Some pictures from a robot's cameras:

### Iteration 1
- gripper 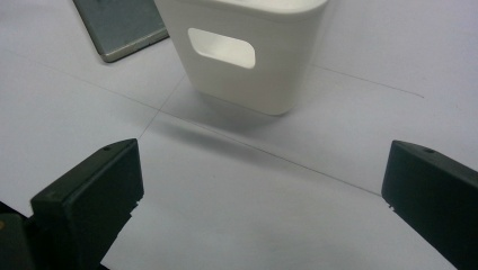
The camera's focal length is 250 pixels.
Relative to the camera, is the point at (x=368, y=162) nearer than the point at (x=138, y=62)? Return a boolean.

True

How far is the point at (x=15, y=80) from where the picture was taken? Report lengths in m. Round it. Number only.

0.23

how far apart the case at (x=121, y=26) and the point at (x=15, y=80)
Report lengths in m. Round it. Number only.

0.11

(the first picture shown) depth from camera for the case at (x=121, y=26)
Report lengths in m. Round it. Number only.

0.25


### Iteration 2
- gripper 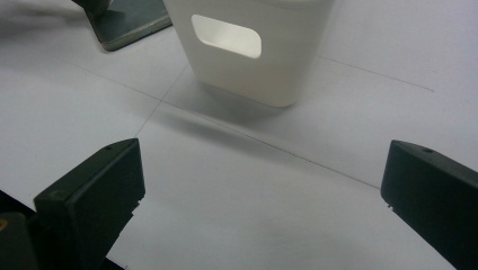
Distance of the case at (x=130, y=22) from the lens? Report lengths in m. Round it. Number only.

0.23

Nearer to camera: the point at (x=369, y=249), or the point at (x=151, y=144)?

point at (x=369, y=249)

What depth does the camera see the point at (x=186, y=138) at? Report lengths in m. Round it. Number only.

0.18

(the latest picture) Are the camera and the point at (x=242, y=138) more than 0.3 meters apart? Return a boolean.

False

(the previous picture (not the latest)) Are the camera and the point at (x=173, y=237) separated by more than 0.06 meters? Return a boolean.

True

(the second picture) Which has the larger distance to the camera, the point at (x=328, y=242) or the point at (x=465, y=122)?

point at (x=465, y=122)

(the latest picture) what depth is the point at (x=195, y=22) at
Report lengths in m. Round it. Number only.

0.14

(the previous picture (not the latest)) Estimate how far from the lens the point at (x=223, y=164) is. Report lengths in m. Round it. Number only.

0.17

